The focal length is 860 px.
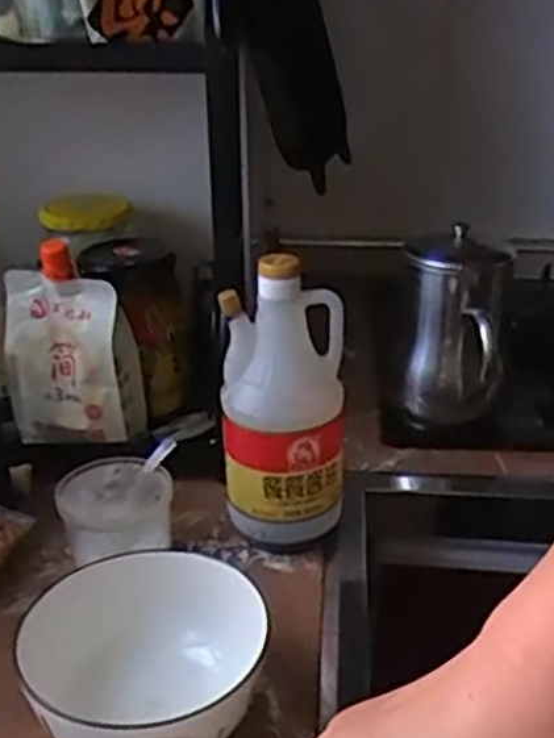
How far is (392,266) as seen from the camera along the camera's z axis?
120.2cm

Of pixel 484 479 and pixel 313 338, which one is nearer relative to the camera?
pixel 313 338

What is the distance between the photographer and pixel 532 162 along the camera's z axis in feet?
3.85

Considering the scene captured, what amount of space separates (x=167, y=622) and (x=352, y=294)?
73.4 cm

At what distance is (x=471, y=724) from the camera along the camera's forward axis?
265 millimetres

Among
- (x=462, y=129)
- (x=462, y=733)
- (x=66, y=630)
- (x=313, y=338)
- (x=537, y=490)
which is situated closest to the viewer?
(x=462, y=733)

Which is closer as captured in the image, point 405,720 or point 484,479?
point 405,720

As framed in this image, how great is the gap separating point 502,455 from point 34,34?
0.52 metres

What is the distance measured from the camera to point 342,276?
1.18 meters

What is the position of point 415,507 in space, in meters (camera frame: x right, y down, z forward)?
(0.119, 0.119, 0.731)

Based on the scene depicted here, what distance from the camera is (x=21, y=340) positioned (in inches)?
28.44

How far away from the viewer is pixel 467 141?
3.885ft

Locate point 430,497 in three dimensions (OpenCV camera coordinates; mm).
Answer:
(132, 111, 727)

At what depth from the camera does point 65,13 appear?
651 mm

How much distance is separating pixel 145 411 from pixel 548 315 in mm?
534

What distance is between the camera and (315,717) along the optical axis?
0.51m

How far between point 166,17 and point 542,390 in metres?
0.53

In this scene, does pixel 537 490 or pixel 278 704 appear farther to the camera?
pixel 537 490

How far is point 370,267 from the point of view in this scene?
1191mm

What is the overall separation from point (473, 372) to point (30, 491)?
15.49 inches

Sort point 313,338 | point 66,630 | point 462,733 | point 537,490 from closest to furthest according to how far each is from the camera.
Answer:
point 462,733 → point 66,630 → point 313,338 → point 537,490

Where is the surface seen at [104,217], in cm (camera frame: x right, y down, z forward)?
(-15.7, -13.8, 80.9)

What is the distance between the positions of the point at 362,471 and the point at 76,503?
26.3 cm
